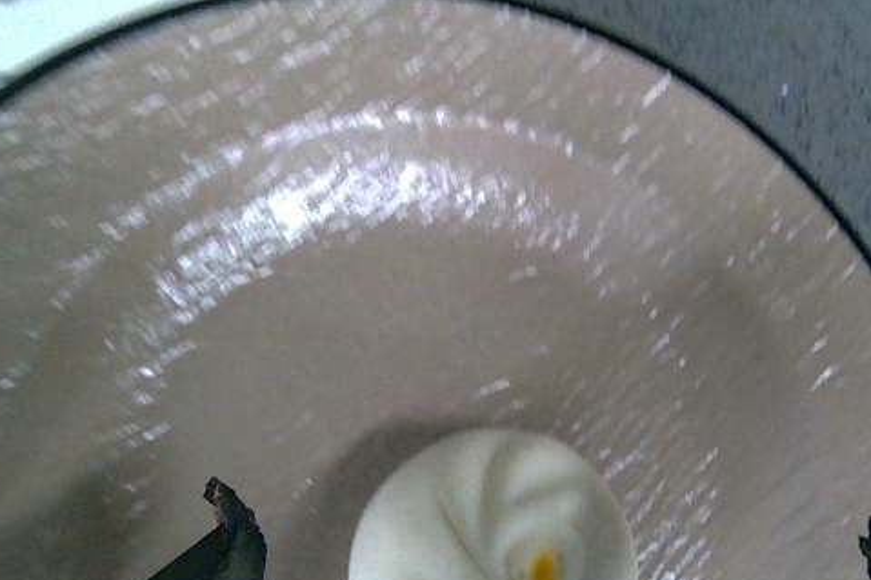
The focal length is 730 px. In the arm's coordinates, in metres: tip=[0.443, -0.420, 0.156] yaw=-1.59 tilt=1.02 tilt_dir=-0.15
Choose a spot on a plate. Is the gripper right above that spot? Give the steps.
Plate: pixel (279, 239)
Going straight down, the gripper lands at: (516, 574)
Offset right in the image ~ -0.048 m
Offset up in the image ~ 0.068 m
Image right, in the arm's axes = (cos(yaw), sin(yaw)) = (cos(-1.59), sin(-1.59)) = (-0.019, -1.000)
Image up, in the arm's axes = (-sin(yaw), cos(yaw)) = (1.000, -0.019)
Move = offset right * image right + offset up * image up = -0.048 * (-0.019, -1.000) + 0.068 * (1.000, -0.019) = (0.069, 0.047) m
Goal = tip + move = (0.443, -0.420) + (0.069, 0.047) = (0.512, -0.373) m
Length of the move = sqrt(0.069**2 + 0.047**2) = 0.083 m
Lined up (within 0.02 m)? 0.083 >= 0.02, so no
